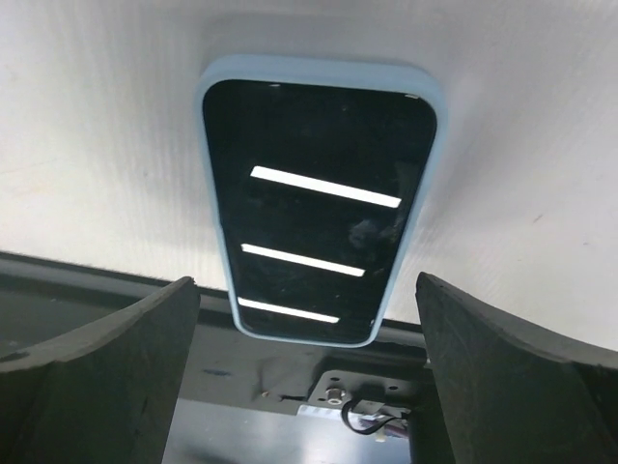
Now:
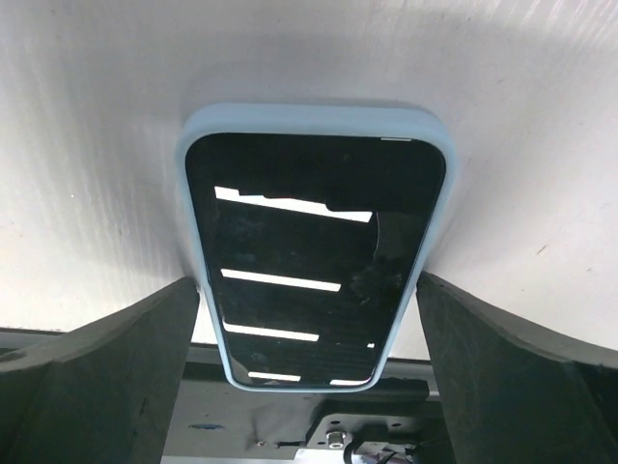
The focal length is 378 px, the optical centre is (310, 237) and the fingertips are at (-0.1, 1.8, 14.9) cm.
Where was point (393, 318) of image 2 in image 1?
[389, 274]
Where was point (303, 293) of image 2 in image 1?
[305, 242]
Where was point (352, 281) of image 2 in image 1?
[351, 233]
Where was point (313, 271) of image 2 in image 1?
[314, 220]
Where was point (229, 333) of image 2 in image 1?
[238, 277]
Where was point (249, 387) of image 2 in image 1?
[257, 334]
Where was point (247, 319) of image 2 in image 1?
[254, 264]
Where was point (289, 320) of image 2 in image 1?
[291, 269]
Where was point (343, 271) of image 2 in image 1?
[342, 222]
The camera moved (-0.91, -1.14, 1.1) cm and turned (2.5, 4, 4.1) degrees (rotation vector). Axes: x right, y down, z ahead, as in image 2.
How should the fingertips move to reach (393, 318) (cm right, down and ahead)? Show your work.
Match in image 1: (389, 274)
Lens distortion: small
With the camera's turn undone = (389, 274) rotated by (-2.5, -4, -4.1) degrees = (365, 285)
Disparity in y = 285 − 318 = -33 px
Pixels from centre = 285 − 237 = 48 px
Depth = (focal length × move down − pixels from centre × move ahead) ÷ disparity = (378 × (-1.14) − 48 × 1.1) ÷ (-33) = (-430.92 − 52.8) ÷ (-33) = -483.72 ÷ (-33) = 14.7 cm
Right of the camera = (x − centre x) × depth ÷ focal length = (393 − 310) × 14.7 ÷ 378 = 3.2 cm
Down from the camera = (y − centre y) × depth ÷ focal length = (318 − 237) × 14.7 ÷ 378 = 3.1 cm
Offset = (right, down, depth) − fingertips = (3.2, 3.1, 14.7) − (-0.1, 1.8, 14.9) = (3.3, 1.3, -0.2) cm
Between the fingers? maybe
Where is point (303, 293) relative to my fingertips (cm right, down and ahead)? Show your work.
Match in image 1: (305, 242)
Lens distortion: small
With the camera's turn undone = (305, 242) rotated by (-2.5, -4, -4.1) degrees = (279, 260)
Disparity in y = 260 − 293 = -33 px
Pixels from centre = 260 − 237 = 23 px
Depth = (focal length × move down − pixels from centre × move ahead) ÷ disparity = (378 × (-1.14) − 23 × 1.1) ÷ (-33) = (-430.92 − 25.3) ÷ (-33) = -456.22 ÷ (-33) = 13.8 cm
Right of the camera = (x − centre x) × depth ÷ focal length = (303 − 310) × 13.8 ÷ 378 = -0.3 cm
Down from the camera = (y − centre y) × depth ÷ focal length = (293 − 237) × 13.8 ÷ 378 = 2.0 cm
Offset = (right, down, depth) − fingertips = (-0.3, 2.0, 13.8) − (-0.1, 1.8, 14.9) = (-0.2, 0.2, -1.1) cm
Between the fingers? yes
